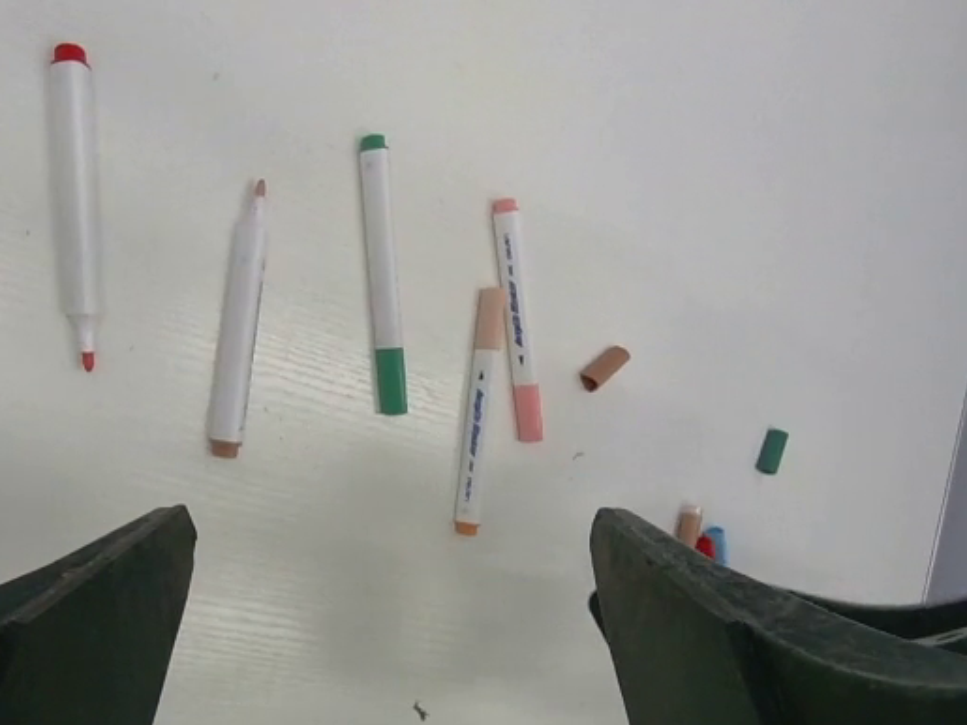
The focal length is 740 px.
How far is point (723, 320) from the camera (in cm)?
46.5
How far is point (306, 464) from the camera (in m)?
0.32
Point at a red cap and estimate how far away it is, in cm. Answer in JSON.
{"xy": [66, 51], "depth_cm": 25.1}
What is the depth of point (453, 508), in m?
0.36
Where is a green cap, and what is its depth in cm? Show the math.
Position in the image: (387, 357)
Endpoints: (388, 348), (393, 413)
Apparent span = √((393 − 388)² + (413 − 348)²) = 65 px
Real span ≈ 3.0 cm
Distance = focal length × real span ÷ apparent span = 740 × 3.0 ÷ 65 = 34.2 cm
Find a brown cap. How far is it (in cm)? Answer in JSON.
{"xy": [613, 357], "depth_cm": 40.7}
